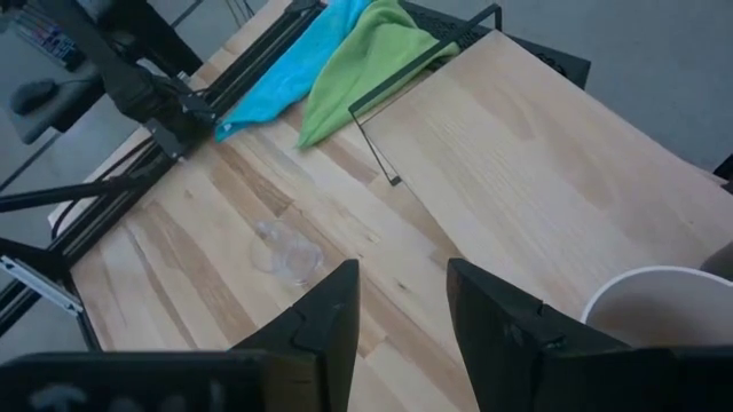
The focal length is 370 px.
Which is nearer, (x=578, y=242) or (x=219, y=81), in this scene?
(x=578, y=242)

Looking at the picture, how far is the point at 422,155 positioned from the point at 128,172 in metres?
0.65

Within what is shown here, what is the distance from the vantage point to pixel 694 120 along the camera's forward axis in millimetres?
1274

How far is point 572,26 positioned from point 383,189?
5.053ft

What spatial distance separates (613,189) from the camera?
12.74 inches

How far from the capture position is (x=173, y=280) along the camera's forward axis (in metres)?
0.63

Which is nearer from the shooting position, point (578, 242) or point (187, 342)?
point (578, 242)

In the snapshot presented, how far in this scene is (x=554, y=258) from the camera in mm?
317

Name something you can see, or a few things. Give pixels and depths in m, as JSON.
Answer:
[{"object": "white cup", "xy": [664, 308], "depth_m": 0.201}]

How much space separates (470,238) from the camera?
34.7 cm

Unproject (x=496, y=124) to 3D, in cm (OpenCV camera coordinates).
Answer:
(13.3, -8.8, 38.6)

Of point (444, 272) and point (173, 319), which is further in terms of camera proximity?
point (173, 319)

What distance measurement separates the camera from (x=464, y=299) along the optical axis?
92 millimetres

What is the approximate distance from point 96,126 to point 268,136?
8.349 ft

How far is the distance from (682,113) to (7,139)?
4274mm

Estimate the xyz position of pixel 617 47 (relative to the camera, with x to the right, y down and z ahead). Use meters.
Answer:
(1.008, -0.652, 1.486)

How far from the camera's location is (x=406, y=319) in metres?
0.48

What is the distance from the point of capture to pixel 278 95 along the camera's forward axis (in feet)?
2.33
